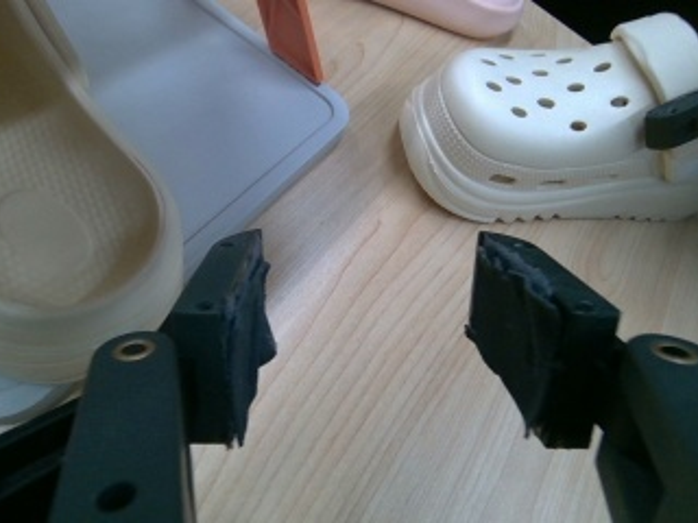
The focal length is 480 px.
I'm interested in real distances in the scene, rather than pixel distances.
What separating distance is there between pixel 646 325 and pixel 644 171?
9.5 cm

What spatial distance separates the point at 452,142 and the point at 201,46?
157 millimetres

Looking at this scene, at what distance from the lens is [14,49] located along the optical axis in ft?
0.553

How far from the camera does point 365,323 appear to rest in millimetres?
235

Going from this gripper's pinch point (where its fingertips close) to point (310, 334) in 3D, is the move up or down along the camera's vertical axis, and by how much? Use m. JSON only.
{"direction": "down", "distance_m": 0.032}

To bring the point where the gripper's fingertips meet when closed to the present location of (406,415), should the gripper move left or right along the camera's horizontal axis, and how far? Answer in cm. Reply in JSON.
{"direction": "right", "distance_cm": 2.3}

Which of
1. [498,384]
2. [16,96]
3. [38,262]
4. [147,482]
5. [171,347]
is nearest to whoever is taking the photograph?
[147,482]

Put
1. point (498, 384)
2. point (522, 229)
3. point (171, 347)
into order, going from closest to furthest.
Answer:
point (171, 347) < point (498, 384) < point (522, 229)

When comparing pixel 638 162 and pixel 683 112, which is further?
pixel 638 162

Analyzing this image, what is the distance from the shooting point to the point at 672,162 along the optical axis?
0.288 m

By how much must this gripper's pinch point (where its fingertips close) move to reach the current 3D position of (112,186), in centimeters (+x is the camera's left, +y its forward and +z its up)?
(9.1, 5.7, 3.0)

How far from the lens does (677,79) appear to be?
25.5cm

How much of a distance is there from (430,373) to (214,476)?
0.110 metres

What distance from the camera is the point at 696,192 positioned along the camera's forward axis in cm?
32.9

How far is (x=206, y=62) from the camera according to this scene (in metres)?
0.270

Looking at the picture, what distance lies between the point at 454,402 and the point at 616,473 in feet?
0.535

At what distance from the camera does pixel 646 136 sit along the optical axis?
0.867ft

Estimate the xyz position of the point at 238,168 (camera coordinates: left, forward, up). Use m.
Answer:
(0.057, 0.243, 0.048)

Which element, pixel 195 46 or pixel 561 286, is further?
pixel 195 46

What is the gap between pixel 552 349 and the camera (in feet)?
0.255

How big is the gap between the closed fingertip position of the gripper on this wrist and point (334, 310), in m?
0.123

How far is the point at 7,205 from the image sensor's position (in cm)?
16.2

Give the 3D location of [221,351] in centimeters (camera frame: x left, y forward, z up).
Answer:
(2.0, 7.5, -1.4)

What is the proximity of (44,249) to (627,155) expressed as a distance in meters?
0.296

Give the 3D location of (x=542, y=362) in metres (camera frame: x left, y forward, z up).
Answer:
(-0.032, 0.081, -0.017)

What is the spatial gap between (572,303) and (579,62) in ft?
0.835
